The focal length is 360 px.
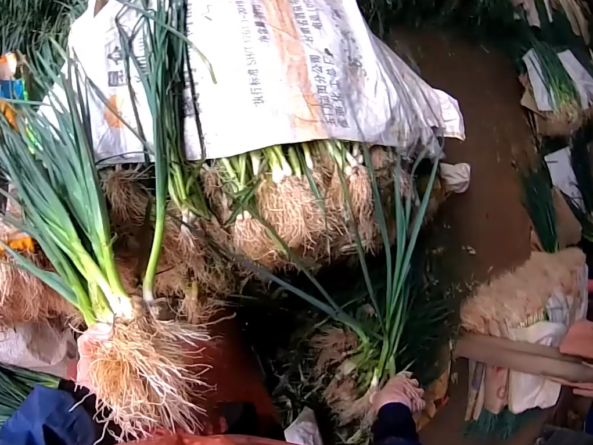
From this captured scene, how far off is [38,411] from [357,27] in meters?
0.856

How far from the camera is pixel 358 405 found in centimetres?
63.2

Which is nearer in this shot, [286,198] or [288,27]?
[286,198]

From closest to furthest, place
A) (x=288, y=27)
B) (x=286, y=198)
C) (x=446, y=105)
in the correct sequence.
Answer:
1. (x=286, y=198)
2. (x=288, y=27)
3. (x=446, y=105)

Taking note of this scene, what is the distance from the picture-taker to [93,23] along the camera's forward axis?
1.823ft

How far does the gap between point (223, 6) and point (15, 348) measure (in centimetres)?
116.9

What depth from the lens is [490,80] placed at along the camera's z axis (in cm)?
210.0

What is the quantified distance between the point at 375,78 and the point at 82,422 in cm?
72.9

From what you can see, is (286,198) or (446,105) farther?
(446,105)

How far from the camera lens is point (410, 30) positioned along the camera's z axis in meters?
1.823

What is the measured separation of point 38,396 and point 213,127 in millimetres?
478

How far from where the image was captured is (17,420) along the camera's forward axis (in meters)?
0.253

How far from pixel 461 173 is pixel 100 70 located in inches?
58.42

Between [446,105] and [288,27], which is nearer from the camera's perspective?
[288,27]

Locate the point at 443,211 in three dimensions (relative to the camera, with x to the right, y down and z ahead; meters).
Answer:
(0.758, -0.047, 1.710)

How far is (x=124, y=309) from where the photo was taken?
0.336m

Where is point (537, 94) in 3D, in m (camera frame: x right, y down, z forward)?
(2.001, -0.929, 2.224)

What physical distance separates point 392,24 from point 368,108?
4.696ft

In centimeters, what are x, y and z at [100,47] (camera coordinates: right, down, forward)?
(-36.3, -34.3, 55.3)

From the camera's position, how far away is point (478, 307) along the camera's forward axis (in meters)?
1.704

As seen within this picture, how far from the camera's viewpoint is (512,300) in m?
1.507

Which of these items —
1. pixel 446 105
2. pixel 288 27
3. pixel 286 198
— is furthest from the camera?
pixel 446 105

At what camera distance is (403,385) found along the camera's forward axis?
1.786ft
